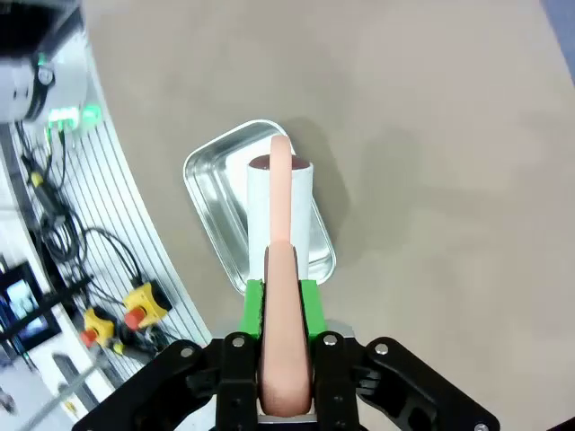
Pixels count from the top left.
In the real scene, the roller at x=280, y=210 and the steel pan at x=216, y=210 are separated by 21.8 centimeters, point to point.
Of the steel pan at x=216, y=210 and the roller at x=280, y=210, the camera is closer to the roller.
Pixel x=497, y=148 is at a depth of 30.8 centimeters.
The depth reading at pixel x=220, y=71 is 36.3 centimeters.
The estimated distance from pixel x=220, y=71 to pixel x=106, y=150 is 39.3 centimeters.
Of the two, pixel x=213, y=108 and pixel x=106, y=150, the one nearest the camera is pixel x=213, y=108.
